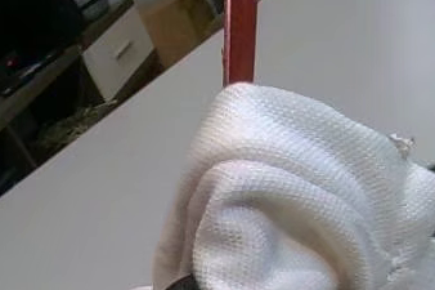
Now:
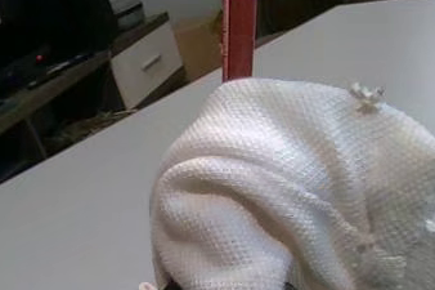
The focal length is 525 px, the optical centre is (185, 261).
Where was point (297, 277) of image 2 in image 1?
moved
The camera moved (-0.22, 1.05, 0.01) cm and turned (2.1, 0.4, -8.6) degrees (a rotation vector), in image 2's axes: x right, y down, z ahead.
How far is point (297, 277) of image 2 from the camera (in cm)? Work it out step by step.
In image 1: it moved, so can't triangulate
Depth by eye: about 8.3 cm
